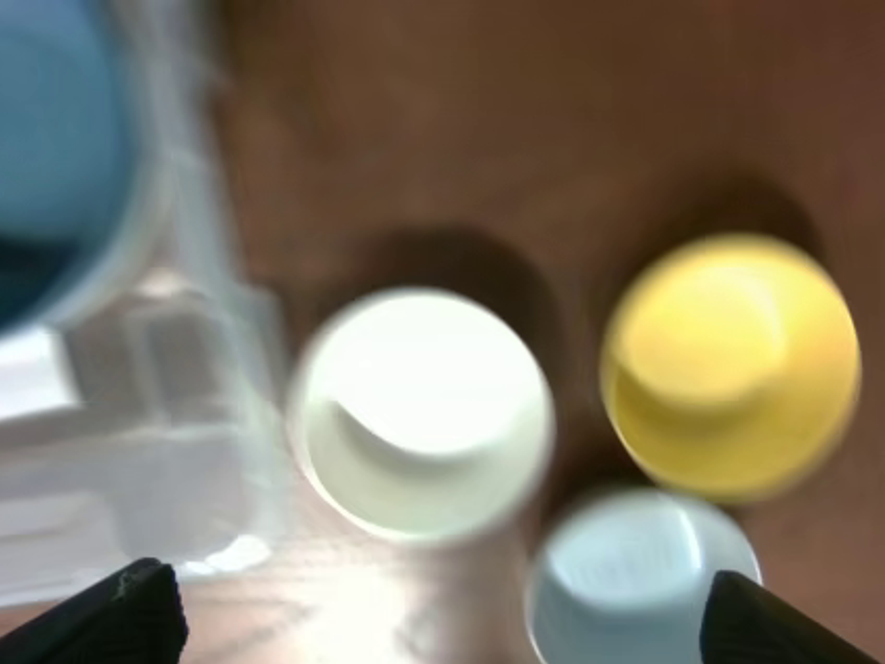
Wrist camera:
To bring the yellow cup to the middle of the view, should the viewport pan left or right?
Answer:
Right
If the image were mistakenly rotated 180 degrees, which side of centre would the yellow cup land on, right or left?
Answer:
Left
